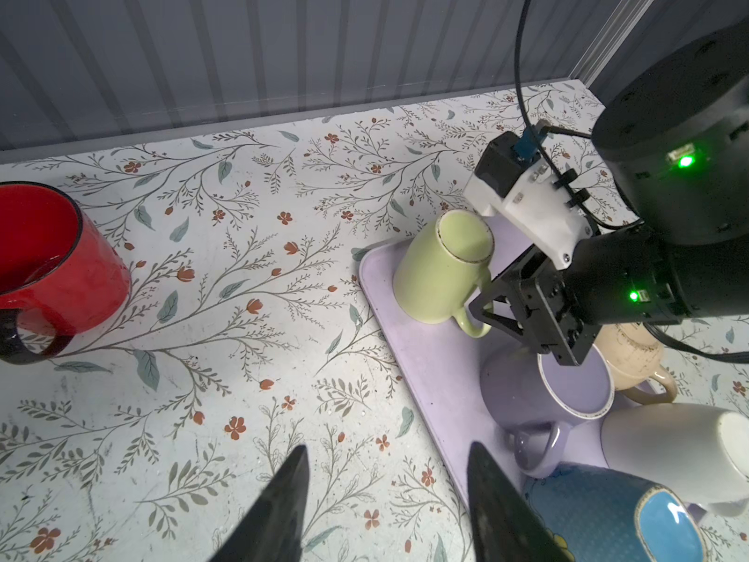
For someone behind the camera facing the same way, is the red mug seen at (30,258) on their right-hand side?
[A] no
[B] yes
A
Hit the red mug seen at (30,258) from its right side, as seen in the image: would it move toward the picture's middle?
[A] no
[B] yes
A
